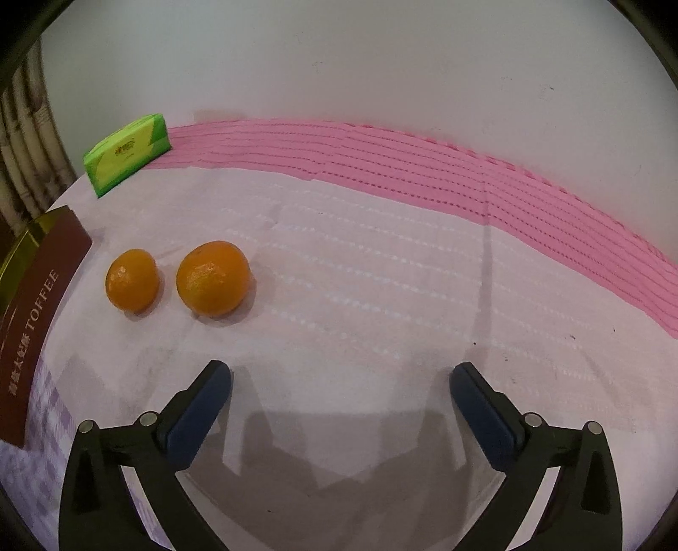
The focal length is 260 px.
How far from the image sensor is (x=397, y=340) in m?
0.12

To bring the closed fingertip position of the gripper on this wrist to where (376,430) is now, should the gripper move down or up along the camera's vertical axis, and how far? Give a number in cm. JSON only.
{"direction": "down", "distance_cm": 2.3}

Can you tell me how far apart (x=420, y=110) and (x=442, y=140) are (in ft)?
0.15

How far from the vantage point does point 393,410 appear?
0.10 metres

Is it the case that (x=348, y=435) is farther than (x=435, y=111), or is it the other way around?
(x=435, y=111)

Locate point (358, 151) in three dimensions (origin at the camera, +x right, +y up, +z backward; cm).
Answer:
(1.8, 13.4, -23.3)

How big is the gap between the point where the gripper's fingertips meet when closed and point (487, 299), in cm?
9.0

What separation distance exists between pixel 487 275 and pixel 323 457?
13.5 cm

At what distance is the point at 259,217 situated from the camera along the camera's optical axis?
0.572 ft

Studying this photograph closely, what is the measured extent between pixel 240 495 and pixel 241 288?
0.314 feet

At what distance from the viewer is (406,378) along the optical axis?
0.361 feet

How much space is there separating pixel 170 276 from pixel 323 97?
0.28 m

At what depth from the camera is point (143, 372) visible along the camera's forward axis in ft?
0.35

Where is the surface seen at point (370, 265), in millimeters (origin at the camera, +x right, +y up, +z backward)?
(17, 12, -148)

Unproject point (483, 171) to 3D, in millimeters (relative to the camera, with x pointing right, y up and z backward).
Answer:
(149, 121, -222)

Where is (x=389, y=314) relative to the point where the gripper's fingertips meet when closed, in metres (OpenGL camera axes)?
(0.023, 0.023, 0.000)

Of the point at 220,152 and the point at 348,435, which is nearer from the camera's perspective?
the point at 348,435

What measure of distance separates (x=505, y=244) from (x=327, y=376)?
0.15 metres

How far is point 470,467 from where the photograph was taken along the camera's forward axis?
8.3cm

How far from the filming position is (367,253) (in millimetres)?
154

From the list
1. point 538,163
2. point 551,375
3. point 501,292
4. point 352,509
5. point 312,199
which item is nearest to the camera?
point 352,509

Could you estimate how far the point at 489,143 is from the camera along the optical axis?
0.774ft

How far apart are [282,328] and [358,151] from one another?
0.638ft

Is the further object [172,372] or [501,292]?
[501,292]

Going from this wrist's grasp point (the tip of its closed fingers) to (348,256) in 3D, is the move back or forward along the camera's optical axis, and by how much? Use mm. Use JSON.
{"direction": "forward", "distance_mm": 23}

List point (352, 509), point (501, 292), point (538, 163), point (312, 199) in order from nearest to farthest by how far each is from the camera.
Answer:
point (352, 509)
point (501, 292)
point (312, 199)
point (538, 163)

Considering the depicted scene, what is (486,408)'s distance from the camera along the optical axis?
7.1cm
